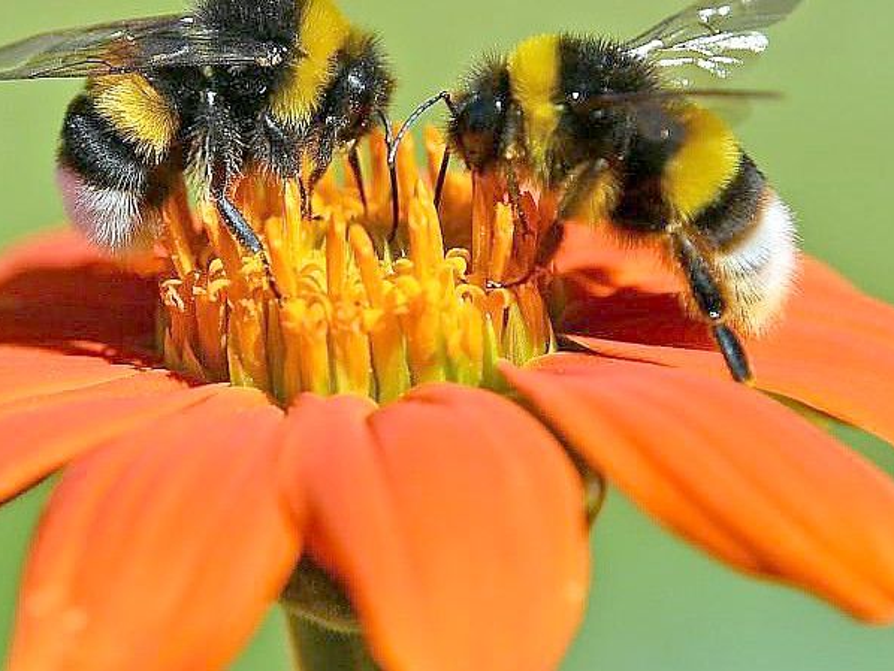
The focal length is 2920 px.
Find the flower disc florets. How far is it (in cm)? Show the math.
Location: (356, 290)
Edges: (165, 302), (535, 281)
Size in the image = sqrt((535 - 165)^2 + (302 - 281)^2) = 371 px
Real size: about 1.7 cm
Distance = focal length * real size / size in the image = 2920 * 1.7 / 371 = 13.4 cm
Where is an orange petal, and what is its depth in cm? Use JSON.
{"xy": [745, 480], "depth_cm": 11.4}
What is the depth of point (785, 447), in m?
0.116
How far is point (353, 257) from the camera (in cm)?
13.5
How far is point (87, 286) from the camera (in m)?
0.154
